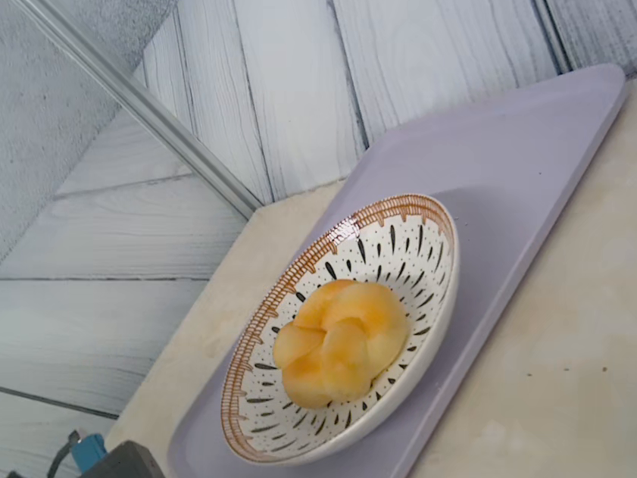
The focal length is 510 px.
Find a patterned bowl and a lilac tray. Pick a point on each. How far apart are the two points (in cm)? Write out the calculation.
Patterned bowl: pixel (395, 244), depth ≈ 35.8 cm
Lilac tray: pixel (496, 158), depth ≈ 35.4 cm
Gap across the image ≈ 8.9 cm
Depth gap = 35.8 − 35.4 = 0.4 cm
Total distance = √(gap across the image² + depth gap²) = √(8.9² + 0.4²) = 8.9 cm
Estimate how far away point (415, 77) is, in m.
0.439
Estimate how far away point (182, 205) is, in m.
0.731
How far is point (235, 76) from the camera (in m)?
0.597
